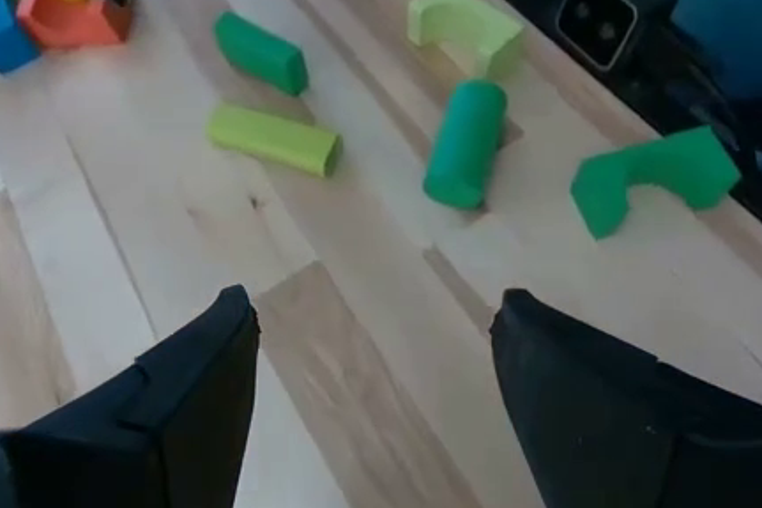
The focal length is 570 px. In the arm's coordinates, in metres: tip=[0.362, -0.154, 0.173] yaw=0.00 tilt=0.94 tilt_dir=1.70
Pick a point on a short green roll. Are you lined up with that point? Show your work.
Short green roll: at (264, 52)
Going straight down, the gripper lands at: (411, 469)
Offset right in the image ≈ -0.062 m
Offset up in the image ≈ 0.210 m
Image right, in the arm's axes = (cos(yaw), sin(yaw)) = (cos(0.00), sin(0.00)) = (1.000, 0.000)
Image up, in the arm's axes = (-sin(yaw), cos(yaw)) = (0.000, 1.000)
Move = offset right × image right + offset up × image up = -0.062 × (1.000, 0.000) + 0.210 × (0.000, 1.000) = (-0.062, 0.210) m
New position = tip + move = (0.362, -0.154) + (-0.062, 0.210) = (0.300, 0.056) m
Length of the move = √((-0.062)² + 0.210²) = 0.219 m
Lined up (within 0.02 m)? 0.219 ≥ 0.02, so no
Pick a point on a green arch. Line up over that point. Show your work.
Green arch: at (655, 176)
Going straight down, the gripper lands at: (411, 469)
Offset right in the image ≈ 0.127 m
Offset up in the image ≈ 0.123 m
Image right, in the arm's axes = (cos(yaw), sin(yaw)) = (cos(0.00), sin(0.00)) = (1.000, 0.000)
Image up, in the arm's axes = (-sin(yaw), cos(yaw)) = (0.000, 1.000)
Move = offset right × image right + offset up × image up = 0.127 × (1.000, 0.000) + 0.123 × (0.000, 1.000) = (0.127, 0.123) m
New position = tip + move = (0.362, -0.154) + (0.127, 0.123) = (0.489, -0.031) m
Length of the move = √(0.127² + 0.123²) = 0.177 m
Already lined up (within 0.02 m)? 0.177 ≥ 0.02, so no
